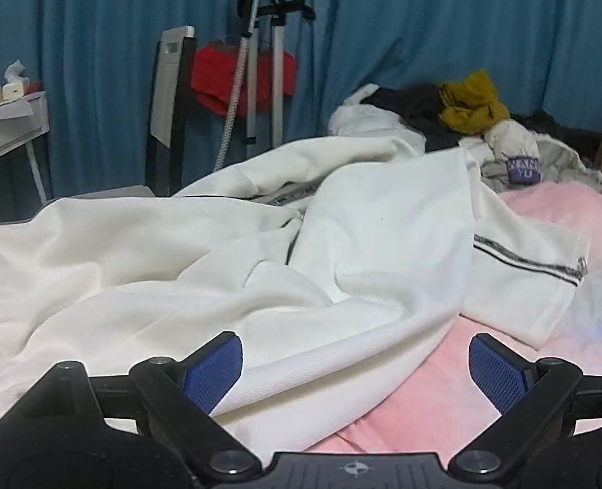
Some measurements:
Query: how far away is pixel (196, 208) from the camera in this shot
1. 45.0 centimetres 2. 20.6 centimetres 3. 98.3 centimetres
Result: 1
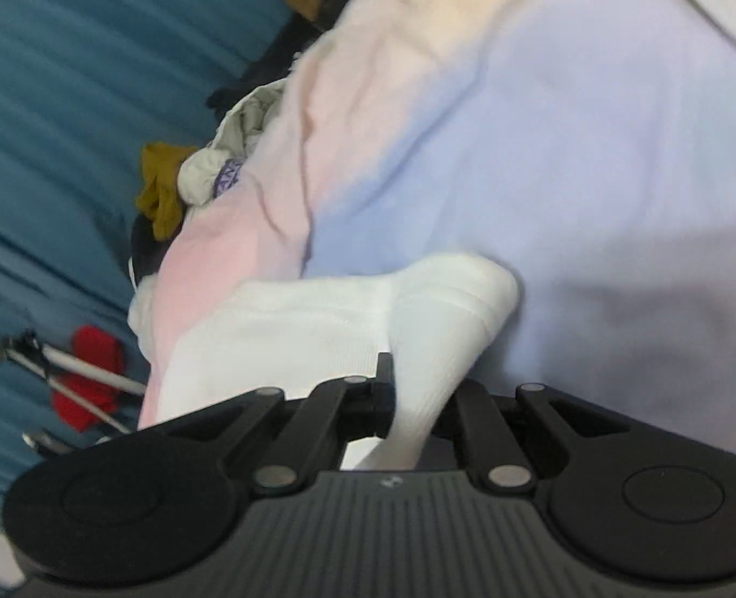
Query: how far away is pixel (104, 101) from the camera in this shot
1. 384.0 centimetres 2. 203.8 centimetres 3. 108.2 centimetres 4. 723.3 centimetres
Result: 3
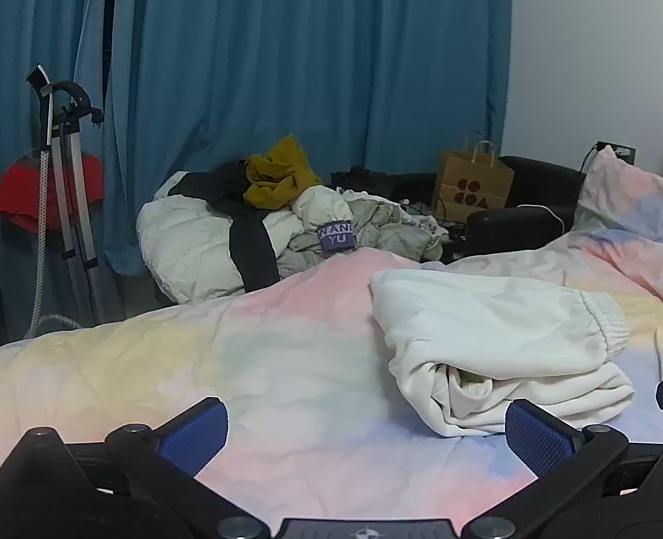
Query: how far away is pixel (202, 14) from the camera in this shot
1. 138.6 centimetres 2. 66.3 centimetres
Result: 1
